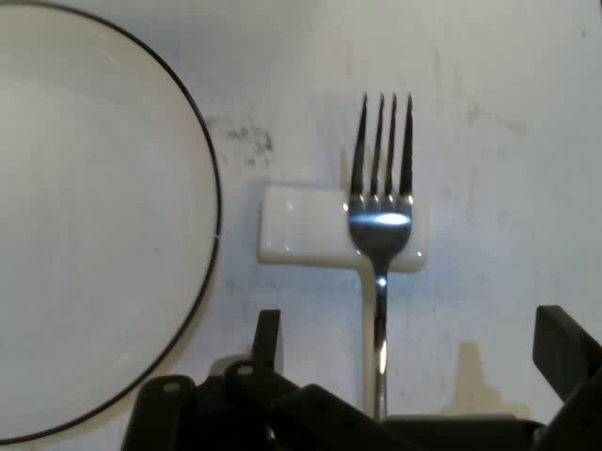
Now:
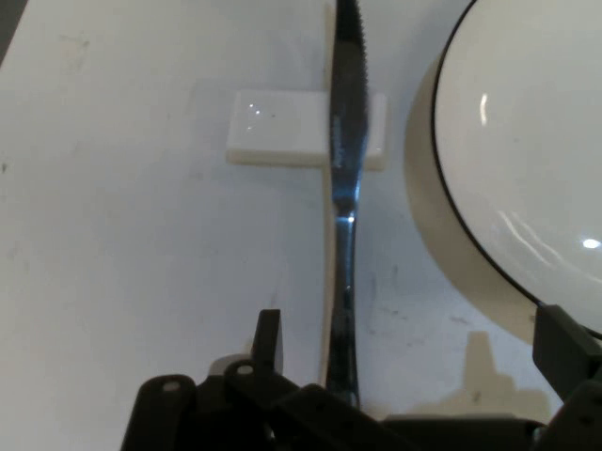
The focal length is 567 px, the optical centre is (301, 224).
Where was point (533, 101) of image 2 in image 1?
out of view
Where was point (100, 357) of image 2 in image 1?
out of view
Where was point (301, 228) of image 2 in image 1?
out of view
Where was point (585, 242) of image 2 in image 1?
out of view
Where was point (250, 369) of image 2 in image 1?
on the gripper
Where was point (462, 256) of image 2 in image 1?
out of view
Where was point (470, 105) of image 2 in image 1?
out of view
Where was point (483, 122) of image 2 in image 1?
out of view
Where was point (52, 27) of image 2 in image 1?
out of view
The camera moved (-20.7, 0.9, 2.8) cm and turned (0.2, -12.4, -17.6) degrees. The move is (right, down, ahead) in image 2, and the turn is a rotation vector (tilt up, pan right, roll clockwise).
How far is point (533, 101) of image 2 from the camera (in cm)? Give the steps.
Same point in image 1: out of view, so can't triangulate
Depth by eye ≈ 26.0 cm
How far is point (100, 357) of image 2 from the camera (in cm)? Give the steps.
Same point in image 1: out of view, so can't triangulate
Depth by eye ≈ 26.4 cm
